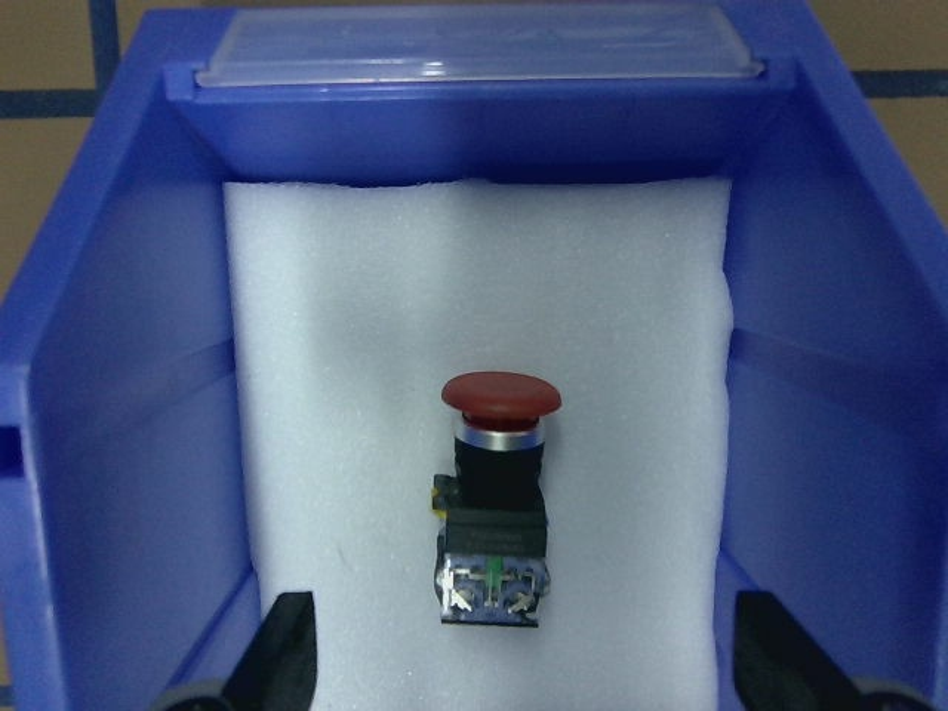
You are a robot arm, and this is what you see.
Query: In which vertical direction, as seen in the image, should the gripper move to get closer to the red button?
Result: up
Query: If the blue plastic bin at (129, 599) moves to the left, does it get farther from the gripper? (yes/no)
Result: yes
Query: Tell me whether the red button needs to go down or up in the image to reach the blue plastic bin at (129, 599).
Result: down
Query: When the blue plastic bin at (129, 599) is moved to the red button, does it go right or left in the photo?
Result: right
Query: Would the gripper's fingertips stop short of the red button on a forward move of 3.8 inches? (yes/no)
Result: no
